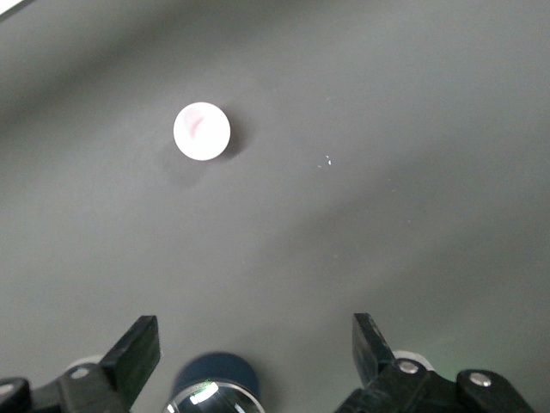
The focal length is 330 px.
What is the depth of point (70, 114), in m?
0.512
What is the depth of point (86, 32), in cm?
49.6
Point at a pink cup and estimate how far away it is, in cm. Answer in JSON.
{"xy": [202, 132], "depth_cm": 53.5}
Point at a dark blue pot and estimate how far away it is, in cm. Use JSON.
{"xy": [214, 378], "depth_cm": 54.2}
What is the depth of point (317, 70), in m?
0.541
